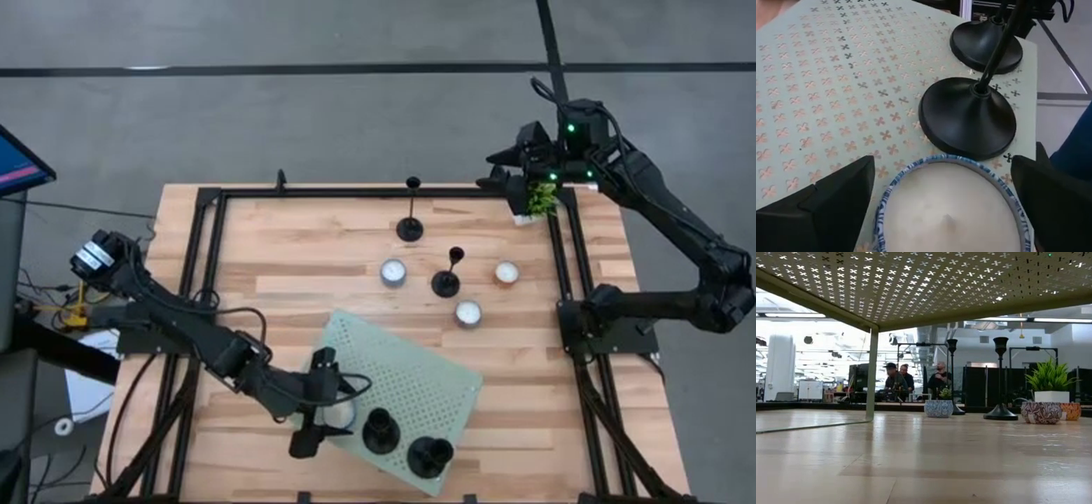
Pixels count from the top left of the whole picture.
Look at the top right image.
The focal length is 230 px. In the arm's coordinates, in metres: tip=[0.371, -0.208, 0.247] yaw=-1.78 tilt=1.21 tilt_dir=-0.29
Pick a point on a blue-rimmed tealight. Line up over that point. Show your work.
Blue-rimmed tealight: pixel (948, 211)
Where the gripper would land: (943, 169)
Offset right in the image ≈ 0.003 m
Offset up in the image ≈ -0.017 m
Image right, in the arm's axes = (cos(yaw), sin(yaw)) = (cos(-1.78), sin(-1.78)) = (-0.208, -0.978)
Image up, in the arm's axes = (-sin(yaw), cos(yaw)) = (0.978, -0.208)
Move = offset right · image right + offset up · image up = 0.003 · (-0.208, -0.978) + (-0.017) · (0.978, -0.208) = (-0.017, 0.001) m
Target = tip + move = (0.371, -0.208) + (-0.017, 0.001) = (0.354, -0.207) m
Length of the move = √((-0.017)² + 0.001²) = 0.017 m
Lined up already (within 0.02 m)? 0.017 < 0.02, so yes
